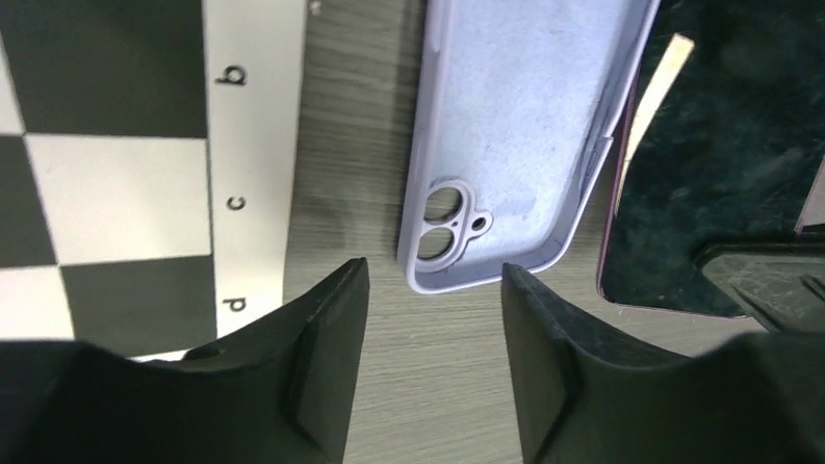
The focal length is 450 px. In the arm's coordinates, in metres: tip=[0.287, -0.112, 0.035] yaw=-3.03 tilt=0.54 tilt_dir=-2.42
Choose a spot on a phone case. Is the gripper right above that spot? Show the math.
Phone case: at (537, 30)
Going straight down, the gripper lands at: (412, 246)
Gap right in the picture: about 0.043 m
Gap up in the picture: about 0.070 m
Picture right, in the arm's axes = (cos(yaw), sin(yaw)) = (cos(-3.03), sin(-3.03)) = (-0.994, -0.111)
Picture up, in the arm's axes = (-sin(yaw), cos(yaw)) = (0.111, -0.994)
Move = gap right * picture right + gap up * picture up = 0.043 * (-0.994, -0.111) + 0.070 * (0.111, -0.994) = (-0.035, -0.074) m
New position = tip + move = (0.287, -0.112) + (-0.035, -0.074) = (0.252, -0.186) m
Distance to move = sqrt((-0.035)^2 + (-0.074)^2) = 0.082 m
Lined up (within 0.02 m)? 0.082 >= 0.02, so no
